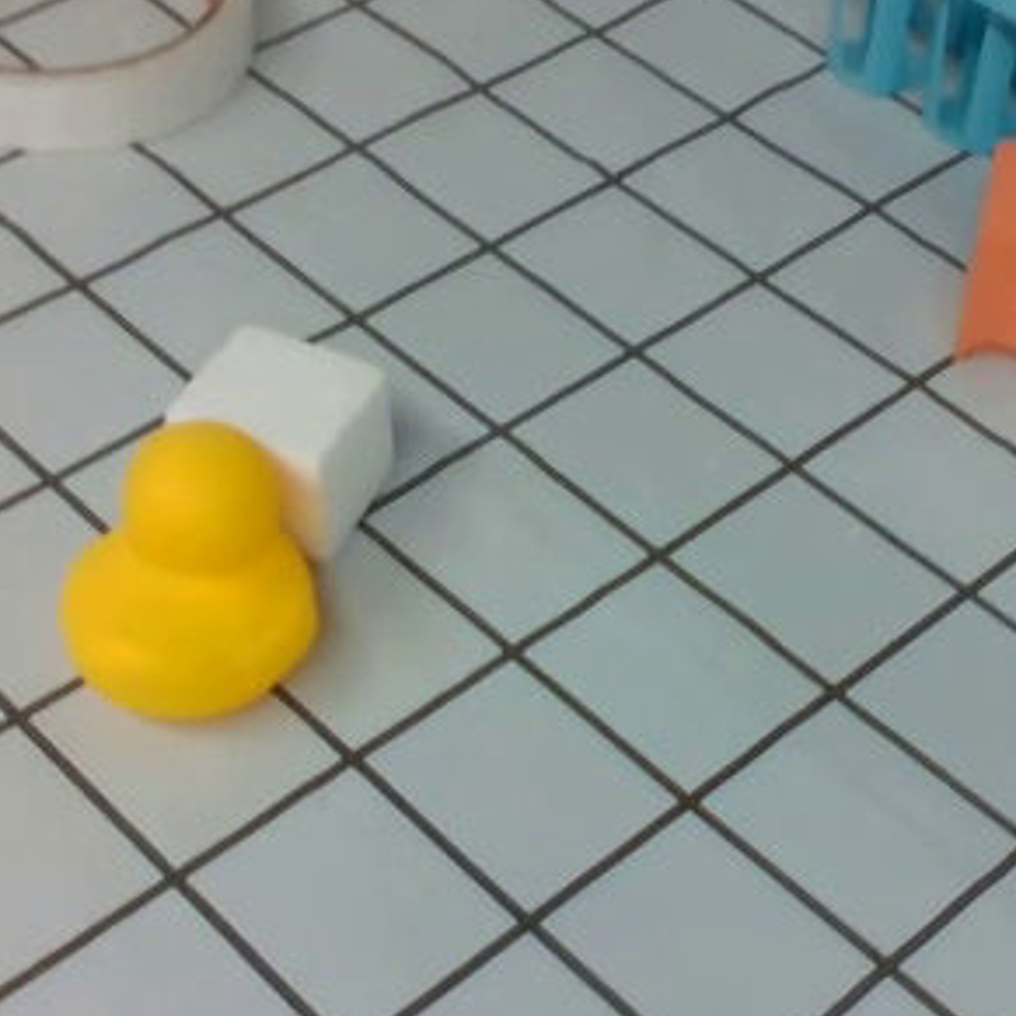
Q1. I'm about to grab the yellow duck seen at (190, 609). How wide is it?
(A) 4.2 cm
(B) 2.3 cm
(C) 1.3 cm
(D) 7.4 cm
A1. A

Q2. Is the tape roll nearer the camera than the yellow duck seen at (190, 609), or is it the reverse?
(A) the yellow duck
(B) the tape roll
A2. A

